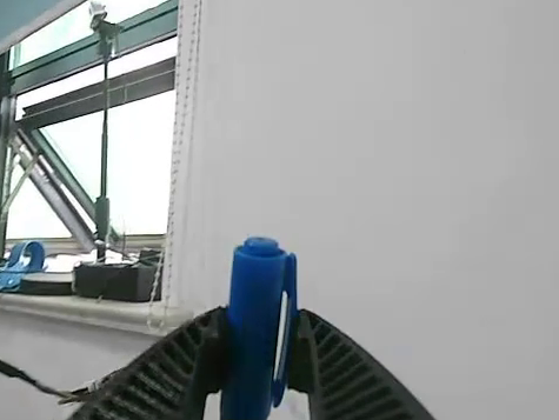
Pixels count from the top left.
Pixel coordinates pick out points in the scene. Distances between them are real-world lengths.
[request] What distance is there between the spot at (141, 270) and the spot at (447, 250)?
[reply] I'd say 487 millimetres.
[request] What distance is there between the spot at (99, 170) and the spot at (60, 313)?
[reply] I'd say 435 millimetres.
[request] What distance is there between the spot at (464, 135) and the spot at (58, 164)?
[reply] I'd say 1111 millimetres.
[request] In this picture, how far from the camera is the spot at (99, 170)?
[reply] About 1212 millimetres from the camera.
